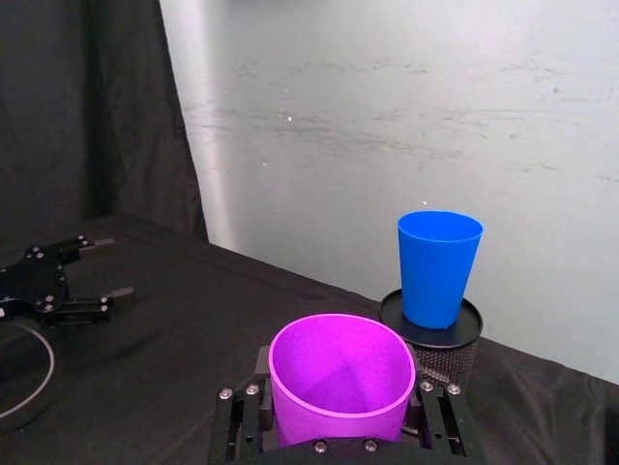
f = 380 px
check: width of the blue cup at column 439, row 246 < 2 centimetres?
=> no
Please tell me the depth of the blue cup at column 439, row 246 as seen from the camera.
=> approximately 10.5 inches
